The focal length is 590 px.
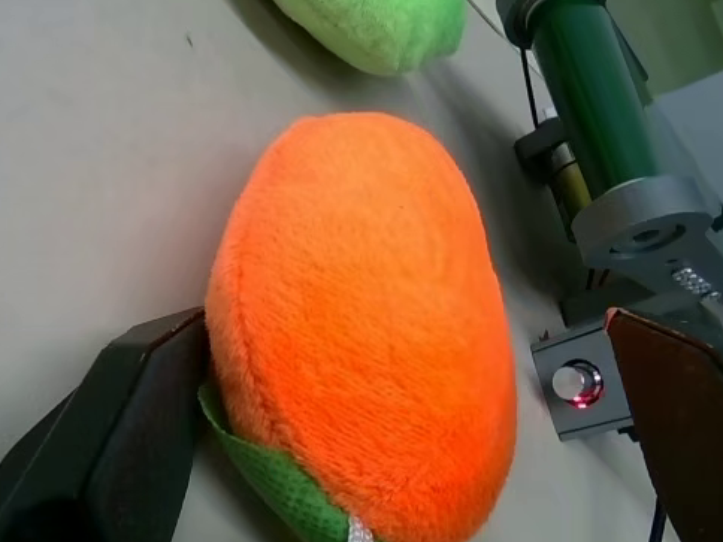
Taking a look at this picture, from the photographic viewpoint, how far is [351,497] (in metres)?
0.082

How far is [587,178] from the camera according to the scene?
19.1 cm

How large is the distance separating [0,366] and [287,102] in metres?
0.102

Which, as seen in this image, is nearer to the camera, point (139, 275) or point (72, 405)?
point (72, 405)

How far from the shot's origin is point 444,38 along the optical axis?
17.5cm

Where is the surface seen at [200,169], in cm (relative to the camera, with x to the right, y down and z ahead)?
(-3.4, -2.1, 12.5)

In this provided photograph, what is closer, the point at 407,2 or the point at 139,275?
the point at 139,275

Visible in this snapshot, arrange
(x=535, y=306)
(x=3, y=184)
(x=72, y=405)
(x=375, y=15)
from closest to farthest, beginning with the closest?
(x=72, y=405), (x=3, y=184), (x=375, y=15), (x=535, y=306)

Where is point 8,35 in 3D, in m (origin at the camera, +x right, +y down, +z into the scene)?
(-0.063, -0.042, 0.105)

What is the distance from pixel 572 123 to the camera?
19.6 cm

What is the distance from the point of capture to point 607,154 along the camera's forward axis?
185 millimetres

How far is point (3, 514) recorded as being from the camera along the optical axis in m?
0.056

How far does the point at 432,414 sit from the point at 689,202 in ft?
0.402

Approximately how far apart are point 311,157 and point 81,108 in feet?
0.145

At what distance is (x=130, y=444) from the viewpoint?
0.067 m

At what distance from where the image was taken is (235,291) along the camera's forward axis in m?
0.087

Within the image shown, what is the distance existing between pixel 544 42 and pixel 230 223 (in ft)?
0.516

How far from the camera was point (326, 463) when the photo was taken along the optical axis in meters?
0.082

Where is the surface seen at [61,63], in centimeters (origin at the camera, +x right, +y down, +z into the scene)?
(-5.6, -3.9, 11.0)

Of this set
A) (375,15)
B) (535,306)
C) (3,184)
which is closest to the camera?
(3,184)

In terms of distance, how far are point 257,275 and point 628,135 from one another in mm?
145

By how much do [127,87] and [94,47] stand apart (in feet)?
0.034

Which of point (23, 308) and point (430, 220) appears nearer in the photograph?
point (23, 308)
